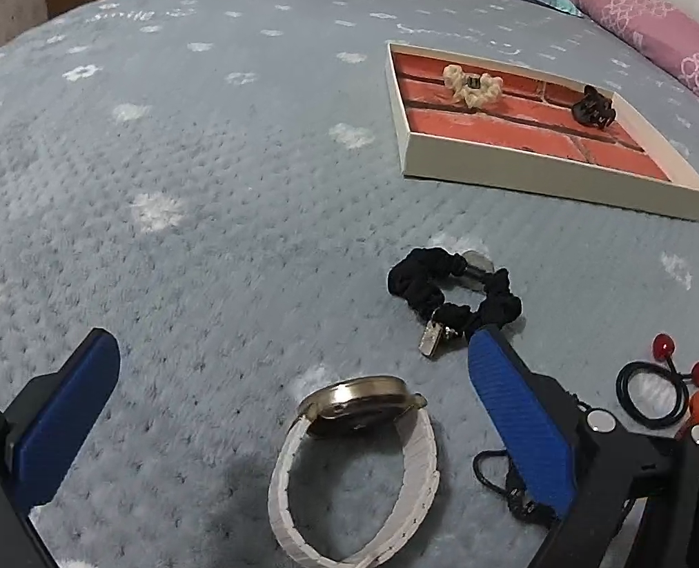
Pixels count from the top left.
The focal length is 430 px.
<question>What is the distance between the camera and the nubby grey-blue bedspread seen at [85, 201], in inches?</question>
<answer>9.3</answer>
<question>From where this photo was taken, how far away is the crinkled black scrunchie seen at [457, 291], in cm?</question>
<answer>23.6</answer>
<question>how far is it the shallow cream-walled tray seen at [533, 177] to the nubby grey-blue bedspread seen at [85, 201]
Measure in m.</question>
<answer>0.322</answer>
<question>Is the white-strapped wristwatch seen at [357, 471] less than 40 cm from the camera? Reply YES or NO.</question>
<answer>YES</answer>
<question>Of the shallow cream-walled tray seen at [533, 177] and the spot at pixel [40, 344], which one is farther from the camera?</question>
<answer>shallow cream-walled tray seen at [533, 177]</answer>
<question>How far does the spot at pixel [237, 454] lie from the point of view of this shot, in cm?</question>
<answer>15.4</answer>
